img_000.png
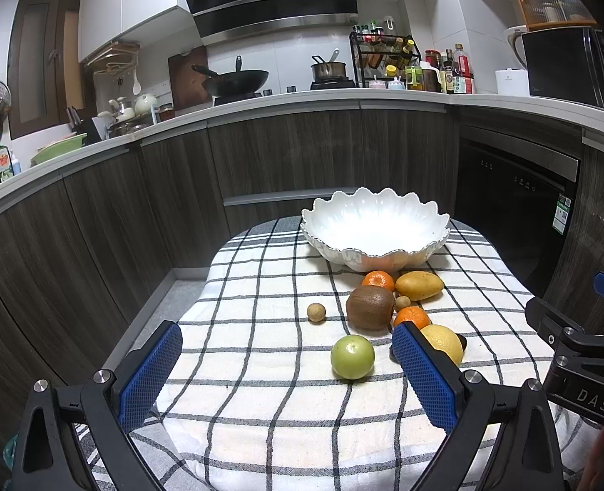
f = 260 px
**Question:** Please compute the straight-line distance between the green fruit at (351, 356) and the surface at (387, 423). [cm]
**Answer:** Roughly 8.1 cm.

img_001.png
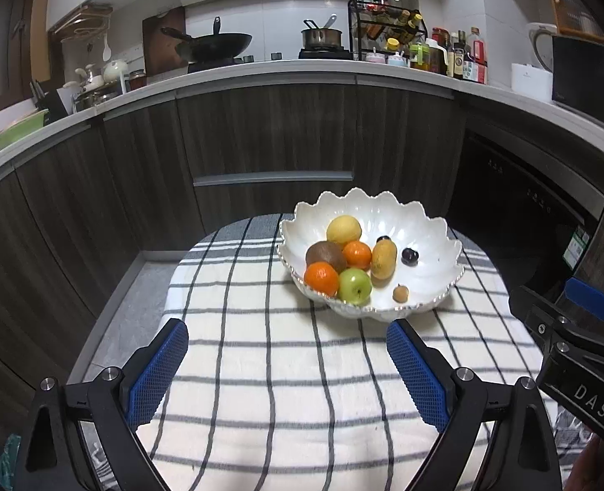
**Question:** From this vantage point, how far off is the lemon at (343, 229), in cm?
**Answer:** Roughly 40.4 cm.

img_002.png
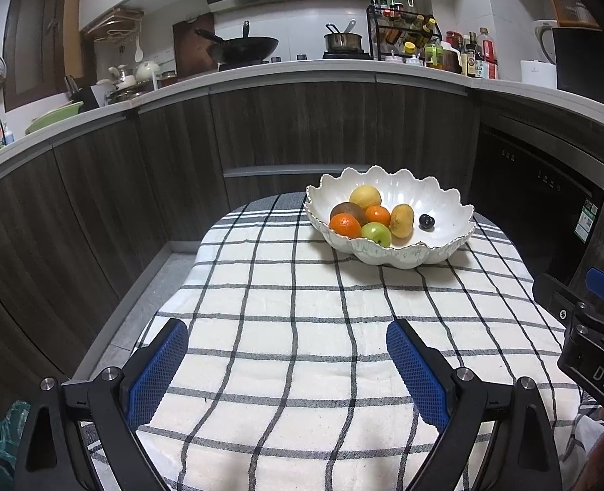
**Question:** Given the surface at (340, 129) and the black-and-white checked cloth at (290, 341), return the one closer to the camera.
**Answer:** The black-and-white checked cloth at (290, 341).

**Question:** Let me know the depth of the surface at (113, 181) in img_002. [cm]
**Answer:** Roughly 76.7 cm.

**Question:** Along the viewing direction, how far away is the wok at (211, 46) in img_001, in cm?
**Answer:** Roughly 70.7 cm.

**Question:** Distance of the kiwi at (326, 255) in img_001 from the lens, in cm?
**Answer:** Roughly 35.3 cm.

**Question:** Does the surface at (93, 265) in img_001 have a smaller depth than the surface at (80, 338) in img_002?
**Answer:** No.

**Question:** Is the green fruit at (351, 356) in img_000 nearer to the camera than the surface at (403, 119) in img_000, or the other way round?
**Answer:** The green fruit at (351, 356) in img_000.

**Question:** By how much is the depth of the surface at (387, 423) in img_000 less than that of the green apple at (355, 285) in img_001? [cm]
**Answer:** 12.7 cm.

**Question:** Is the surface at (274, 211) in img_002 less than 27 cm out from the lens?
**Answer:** No.

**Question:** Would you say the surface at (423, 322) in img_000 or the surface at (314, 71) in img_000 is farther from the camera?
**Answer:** The surface at (314, 71) in img_000.

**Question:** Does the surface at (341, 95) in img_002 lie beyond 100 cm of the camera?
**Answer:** No.

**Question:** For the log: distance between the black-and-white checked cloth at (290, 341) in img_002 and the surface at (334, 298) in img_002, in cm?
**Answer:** Roughly 8.2 cm.

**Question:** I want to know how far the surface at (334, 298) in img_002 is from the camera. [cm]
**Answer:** Roughly 31.3 cm.

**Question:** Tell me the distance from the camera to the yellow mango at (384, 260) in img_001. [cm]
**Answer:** Roughly 34.4 cm.

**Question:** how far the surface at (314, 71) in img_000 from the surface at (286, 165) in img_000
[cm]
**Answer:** Roughly 51.1 cm.

